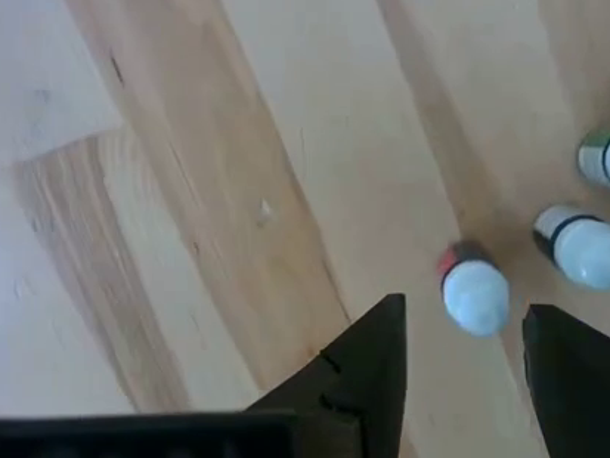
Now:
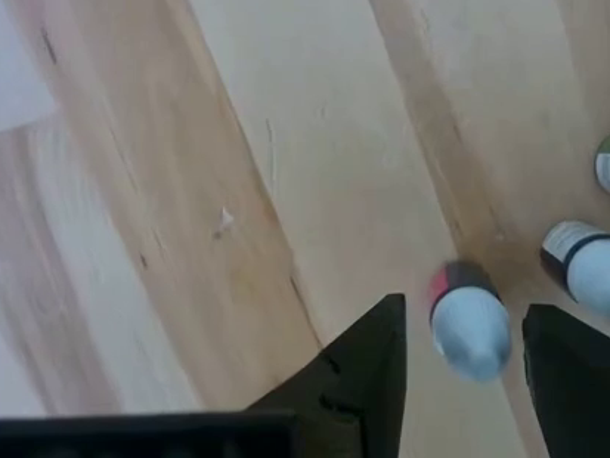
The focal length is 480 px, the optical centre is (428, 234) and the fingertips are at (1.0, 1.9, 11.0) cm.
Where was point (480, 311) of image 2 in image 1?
[482, 281]
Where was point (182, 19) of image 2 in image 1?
[226, 41]
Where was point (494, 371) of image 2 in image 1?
[495, 327]
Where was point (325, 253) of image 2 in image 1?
[350, 238]
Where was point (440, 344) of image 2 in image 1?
[450, 308]
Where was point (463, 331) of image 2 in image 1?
[468, 297]
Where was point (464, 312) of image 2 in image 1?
[469, 282]
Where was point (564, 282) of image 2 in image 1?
[552, 256]
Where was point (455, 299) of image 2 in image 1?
[462, 271]
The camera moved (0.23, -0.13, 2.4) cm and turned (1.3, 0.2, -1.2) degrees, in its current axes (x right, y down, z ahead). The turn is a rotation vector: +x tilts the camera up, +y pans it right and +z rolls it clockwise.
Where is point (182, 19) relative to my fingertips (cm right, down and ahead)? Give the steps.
In image 1: (226, 41)
Lens distortion: small
Without the rotation = (226, 41) rotated by (-1.3, -0.2, 1.2) degrees = (230, 49)
Parallax in x = 230 - 182 = 48 px
Pixels from centre = 230 - 428 = -198 px
Depth = (focal length * move right - pixels from centre * move ahead) / parallax = (480 * 0.23 - (-198) * 2.4) / 48 = (110.4 - (-475.2)) / 48 = 585.6 / 48 = 12.2 cm
Right of the camera = (x - centre x) * depth / focal length = (182 - 428) * 12.2 / 480 = -6.3 cm
Down from the camera = (y - centre y) * depth / focal length = (19 - 234) * 12.2 / 480 = -5.5 cm
Offset = (right, down, depth) - fingertips = (-6.3, -5.5, 12.2) - (1.0, 1.9, 11.0) = (-7.3, -7.4, 1.2) cm
If I closed now, would that point be between the fingertips? no
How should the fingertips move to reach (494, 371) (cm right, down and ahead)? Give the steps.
In image 1: (495, 327)
Lens distortion: small
Without the rotation = (495, 327) rotated by (-1.3, -0.2, 1.2) degrees = (492, 340)
Parallax in y = 340 - 371 = -31 px
Pixels from centre = 340 - 234 = 106 px
Depth = (focal length * move down - pixels from centre * move ahead) / parallax = (480 * (-0.13) - 106 * 2.4) / (-31) = (-62.4 - 254.4) / (-31) = -316.8 / (-31) = 10.2 cm
Right of the camera = (x - centre x) * depth / focal length = (494 - 428) * 10.2 / 480 = 1.4 cm
Down from the camera = (y - centre y) * depth / focal length = (371 - 234) * 10.2 / 480 = 2.9 cm
Offset = (right, down, depth) - fingertips = (1.4, 2.9, 10.2) - (1.0, 1.9, 11.0) = (0.4, 1.0, -0.8) cm
If I closed now, would that point be between the fingertips? yes
